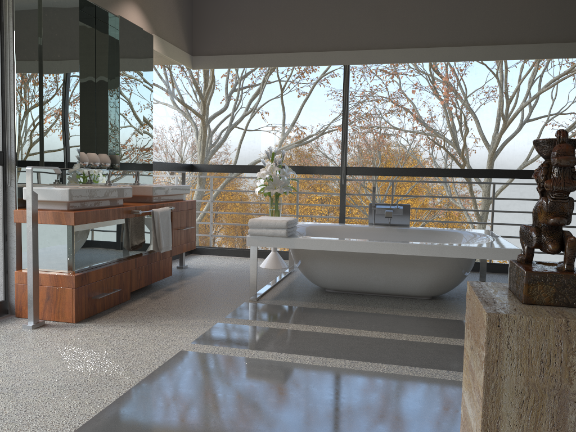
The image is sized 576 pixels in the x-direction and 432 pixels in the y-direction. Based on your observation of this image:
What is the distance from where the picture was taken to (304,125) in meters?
7.52

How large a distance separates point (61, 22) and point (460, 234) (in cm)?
365

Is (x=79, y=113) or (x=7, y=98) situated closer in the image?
(x=7, y=98)

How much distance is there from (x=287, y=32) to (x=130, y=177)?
241 cm

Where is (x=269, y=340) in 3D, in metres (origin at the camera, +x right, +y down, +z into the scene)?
(-0.11, 0.76, 2.93)

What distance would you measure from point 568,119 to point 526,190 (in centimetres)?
114

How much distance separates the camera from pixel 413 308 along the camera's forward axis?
3715 millimetres

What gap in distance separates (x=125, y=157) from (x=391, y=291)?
102 inches

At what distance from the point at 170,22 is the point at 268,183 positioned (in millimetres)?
2007

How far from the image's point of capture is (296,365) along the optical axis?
8.35ft

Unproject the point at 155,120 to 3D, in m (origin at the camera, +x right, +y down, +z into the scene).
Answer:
(-1.84, -1.25, 6.91)

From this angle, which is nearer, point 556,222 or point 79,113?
point 556,222

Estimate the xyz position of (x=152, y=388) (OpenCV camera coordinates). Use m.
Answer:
(-0.61, 0.79, 2.23)

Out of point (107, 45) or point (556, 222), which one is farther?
point (107, 45)

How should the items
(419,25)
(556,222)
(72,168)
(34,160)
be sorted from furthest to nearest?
(419,25), (72,168), (34,160), (556,222)

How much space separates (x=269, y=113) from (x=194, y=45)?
2168 millimetres

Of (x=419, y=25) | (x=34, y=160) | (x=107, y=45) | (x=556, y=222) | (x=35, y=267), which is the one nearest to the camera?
(x=556, y=222)

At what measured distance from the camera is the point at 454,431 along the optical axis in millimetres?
1909

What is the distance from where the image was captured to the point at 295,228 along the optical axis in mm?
3923

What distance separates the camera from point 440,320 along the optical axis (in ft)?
11.2

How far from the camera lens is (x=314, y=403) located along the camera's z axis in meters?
2.12

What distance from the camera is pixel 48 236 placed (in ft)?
10.6

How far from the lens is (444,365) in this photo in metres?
2.58
